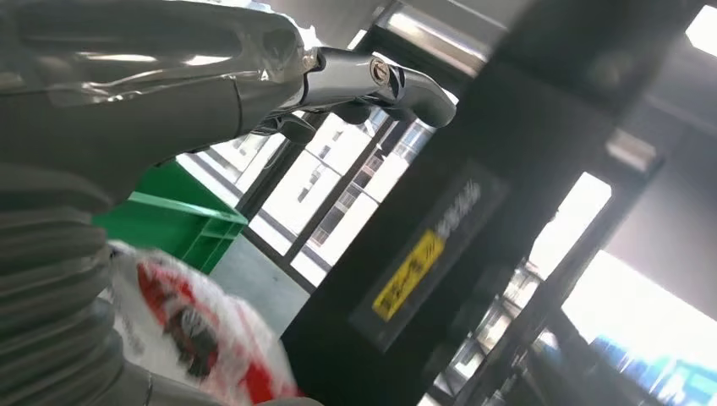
Point (495, 298) is at a depth of 13.2 inches.
Relative to the camera, point (533, 24) sits at a depth of 14.6 inches.
In camera coordinates, point (638, 19) has a depth of 13.4 inches.
Point (437, 370) lies at roughly 13.6 inches from the camera.
Taking depth into account, point (607, 119) and point (638, 19) are 4.0 inches apart.
The distance from the camera to point (465, 103) is 14.8 inches.
The distance from the camera to point (607, 119) comes out to 13.1 inches.
